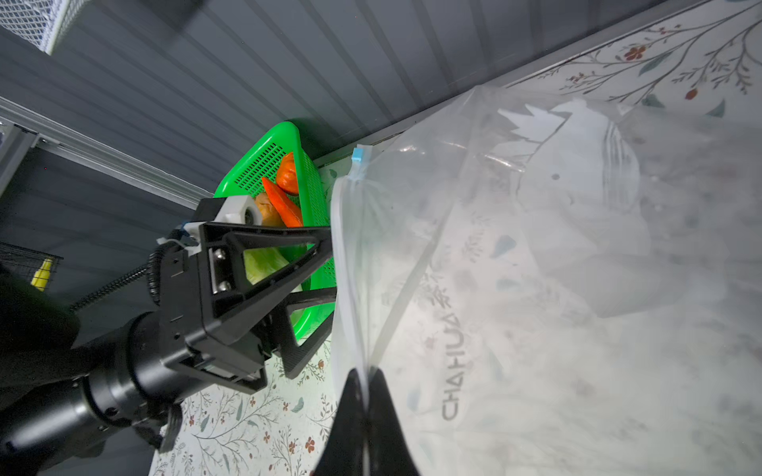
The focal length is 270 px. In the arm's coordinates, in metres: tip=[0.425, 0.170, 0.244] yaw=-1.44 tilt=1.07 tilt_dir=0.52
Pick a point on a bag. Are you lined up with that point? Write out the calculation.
Bag: at (588, 384)
Spot straight below the gripper: (496, 379)
Offset right in the picture ≈ 0.072 m
Offset up in the picture ≈ -0.003 m
Picture right, in the arm's axes = (cos(yaw), sin(yaw)) = (cos(-1.44), sin(-1.44)) = (0.130, -0.991)
Picture up, in the arm's axes = (-sin(yaw), cos(yaw)) = (0.991, 0.130)
Move = offset right * picture right + offset up * picture up = 0.072 * (0.130, -0.991) + (-0.003) * (0.991, 0.130) = (0.006, -0.072) m
Target = tip + move = (0.425, 0.170) + (0.006, -0.072) = (0.431, 0.098) m
Distance to move = sqrt(0.006^2 + (-0.072)^2) = 0.072 m
Lined up (within 0.02 m)? 0.072 >= 0.02, so no
